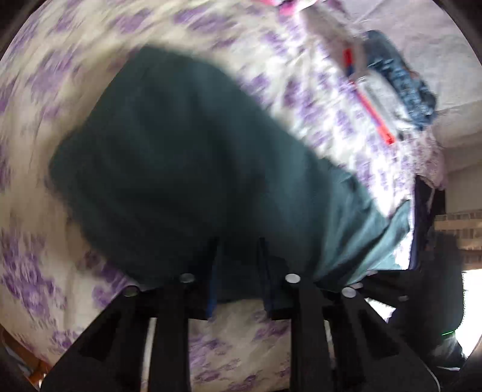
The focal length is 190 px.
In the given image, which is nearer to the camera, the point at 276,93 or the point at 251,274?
the point at 251,274

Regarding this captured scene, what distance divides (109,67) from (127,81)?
1.22 inches

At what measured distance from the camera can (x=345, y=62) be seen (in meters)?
0.273

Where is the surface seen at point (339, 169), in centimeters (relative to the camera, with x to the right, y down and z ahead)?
(12.4, -3.7, 20.4)

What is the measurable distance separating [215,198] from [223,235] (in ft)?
0.086

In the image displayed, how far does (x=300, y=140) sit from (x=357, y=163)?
0.128 meters

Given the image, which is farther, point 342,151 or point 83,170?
point 342,151

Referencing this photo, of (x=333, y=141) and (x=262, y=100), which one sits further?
(x=333, y=141)

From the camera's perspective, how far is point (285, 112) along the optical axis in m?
0.169

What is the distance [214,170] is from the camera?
12.9 centimetres

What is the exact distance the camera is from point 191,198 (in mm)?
121

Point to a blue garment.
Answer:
(400, 81)

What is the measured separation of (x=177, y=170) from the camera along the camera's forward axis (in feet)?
0.383

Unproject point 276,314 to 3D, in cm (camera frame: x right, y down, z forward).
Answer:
(1.4, 4.4, 6.1)

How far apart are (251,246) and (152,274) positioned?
7.5 centimetres

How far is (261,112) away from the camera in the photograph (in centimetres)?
15.2

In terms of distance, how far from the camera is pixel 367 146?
0.841 ft

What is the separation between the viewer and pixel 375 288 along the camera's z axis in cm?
12.7
